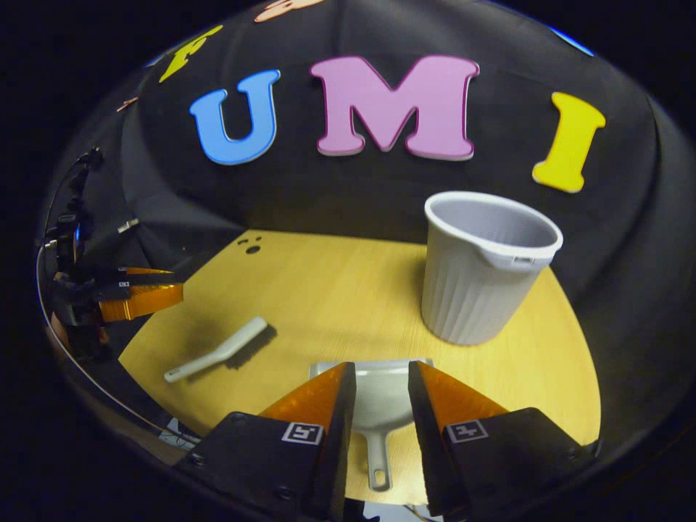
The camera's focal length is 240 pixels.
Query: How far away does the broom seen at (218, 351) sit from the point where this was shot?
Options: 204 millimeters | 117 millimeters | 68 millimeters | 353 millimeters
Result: 353 millimeters
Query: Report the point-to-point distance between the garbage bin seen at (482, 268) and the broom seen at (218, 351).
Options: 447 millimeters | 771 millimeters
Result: 447 millimeters
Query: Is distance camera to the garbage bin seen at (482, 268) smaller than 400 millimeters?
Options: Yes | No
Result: Yes
